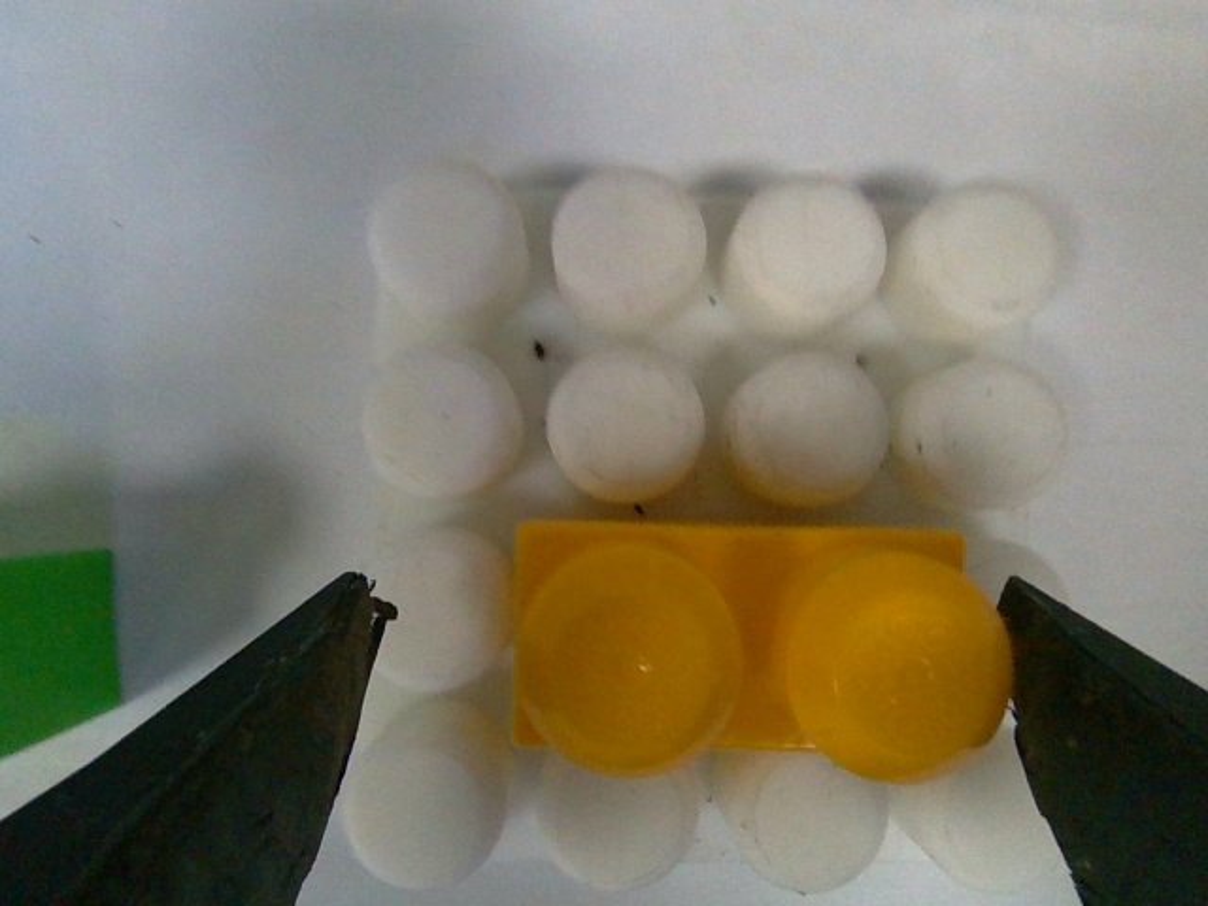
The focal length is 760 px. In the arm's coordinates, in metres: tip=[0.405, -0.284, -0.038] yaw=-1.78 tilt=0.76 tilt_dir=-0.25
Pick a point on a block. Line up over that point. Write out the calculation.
Block: pixel (755, 652)
Spot straight below the gripper: (679, 600)
Gap right in the image ≈ 0.010 m
Gap up in the image ≈ -0.006 m
Image right, in the arm's axes = (cos(yaw), sin(yaw)) = (cos(-1.78), sin(-1.78)) = (-0.208, -0.978)
Image up, in the arm's axes = (-sin(yaw), cos(yaw)) = (0.978, -0.208)
Move = gap right × image right + gap up × image up = 0.010 × (-0.208, -0.978) + (-0.006) × (0.978, -0.208) = (-0.008, -0.009) m
Target = tip + move = (0.405, -0.284) + (-0.008, -0.009) = (0.397, -0.293) m
Distance to move = √((-0.008)² + (-0.009)²) = 0.012 m
Lined up to begin with (within 0.02 m)? 0.012 < 0.02, so yes
